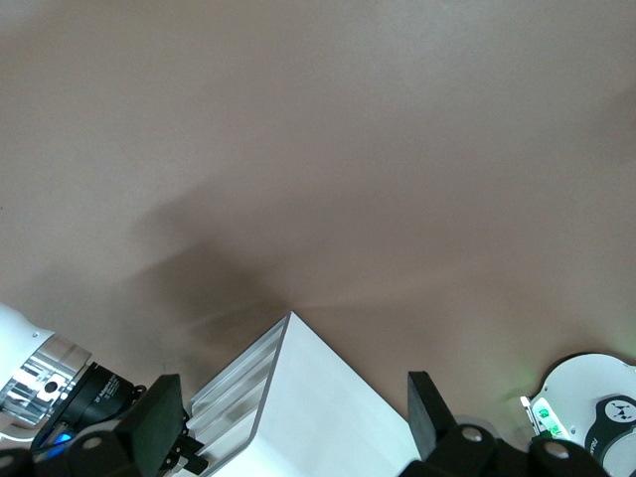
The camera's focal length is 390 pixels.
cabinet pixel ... <318, 407>
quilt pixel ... Not in frame
